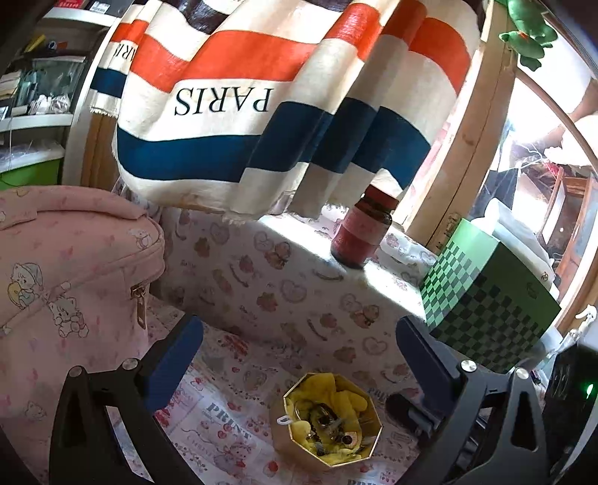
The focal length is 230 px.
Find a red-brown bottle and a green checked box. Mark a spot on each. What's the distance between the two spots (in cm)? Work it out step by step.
Red-brown bottle: at (361, 233), depth ≈ 26.4 cm
Green checked box: at (486, 299), depth ≈ 18.3 cm
Difference in the image plane ≈ 14.9 cm
Depth difference = 26.4 − 18.3 = 8.1 cm
Straight-line distance = √(difference in the image plane² + depth difference²) = √(14.9² + 8.1²) = 17.0 cm
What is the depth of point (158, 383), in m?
0.061
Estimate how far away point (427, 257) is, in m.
0.336
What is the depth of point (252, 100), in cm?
24.2
